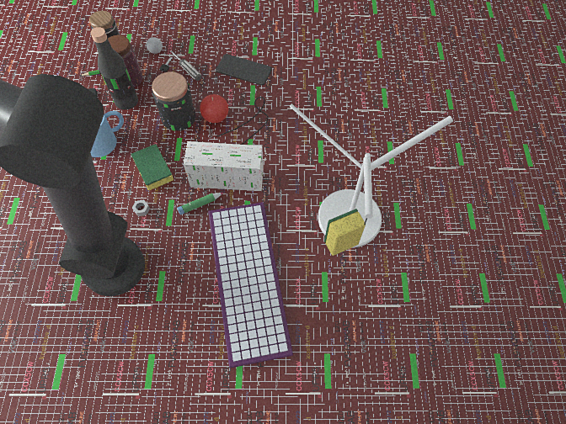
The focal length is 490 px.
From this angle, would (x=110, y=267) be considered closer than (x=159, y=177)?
Yes

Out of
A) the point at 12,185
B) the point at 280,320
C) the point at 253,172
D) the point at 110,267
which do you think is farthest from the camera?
the point at 12,185

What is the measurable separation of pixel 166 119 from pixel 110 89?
0.156 metres

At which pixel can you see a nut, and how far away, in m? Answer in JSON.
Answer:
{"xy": [139, 204], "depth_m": 1.155}

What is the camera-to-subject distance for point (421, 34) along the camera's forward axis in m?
1.431

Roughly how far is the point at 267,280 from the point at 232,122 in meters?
0.447

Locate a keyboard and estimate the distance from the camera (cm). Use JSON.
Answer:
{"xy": [248, 286], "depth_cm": 106.0}

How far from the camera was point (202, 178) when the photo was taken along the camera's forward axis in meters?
1.148

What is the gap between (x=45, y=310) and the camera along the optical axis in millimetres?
1048

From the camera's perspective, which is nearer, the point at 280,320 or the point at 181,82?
the point at 280,320

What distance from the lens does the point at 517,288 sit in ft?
3.533

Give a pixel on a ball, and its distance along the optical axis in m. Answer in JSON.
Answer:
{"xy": [154, 45], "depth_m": 1.346}

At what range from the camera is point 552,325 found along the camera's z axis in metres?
1.038

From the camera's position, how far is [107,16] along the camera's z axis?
126.5 cm

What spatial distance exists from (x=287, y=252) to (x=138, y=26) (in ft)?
2.694

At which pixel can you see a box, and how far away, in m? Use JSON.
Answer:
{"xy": [224, 166], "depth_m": 1.096}

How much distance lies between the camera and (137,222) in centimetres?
114.3

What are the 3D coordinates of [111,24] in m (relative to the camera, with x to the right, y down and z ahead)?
(-0.436, -0.477, 1.267)

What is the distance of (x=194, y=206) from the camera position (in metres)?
1.146

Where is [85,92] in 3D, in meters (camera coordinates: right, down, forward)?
(-0.249, -0.152, 0.630)

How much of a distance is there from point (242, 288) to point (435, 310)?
42.0 centimetres
